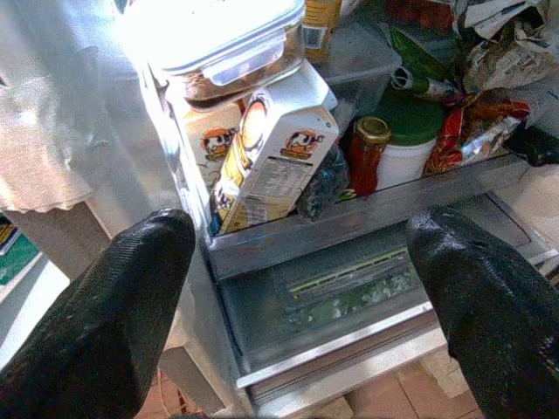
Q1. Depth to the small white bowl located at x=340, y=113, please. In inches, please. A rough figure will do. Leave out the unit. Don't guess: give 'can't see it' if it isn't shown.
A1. can't see it

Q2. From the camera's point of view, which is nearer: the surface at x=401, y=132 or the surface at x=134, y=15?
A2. surface at x=134, y=15

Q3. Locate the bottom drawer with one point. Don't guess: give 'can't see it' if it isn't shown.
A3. x=348, y=297

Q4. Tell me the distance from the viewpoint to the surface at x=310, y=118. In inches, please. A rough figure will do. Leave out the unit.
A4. 12

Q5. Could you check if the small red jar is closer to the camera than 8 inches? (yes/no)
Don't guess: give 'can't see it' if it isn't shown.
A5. No.

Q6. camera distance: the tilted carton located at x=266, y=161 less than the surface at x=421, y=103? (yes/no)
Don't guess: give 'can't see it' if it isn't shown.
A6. Yes.

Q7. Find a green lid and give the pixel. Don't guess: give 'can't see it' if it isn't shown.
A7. x=409, y=120

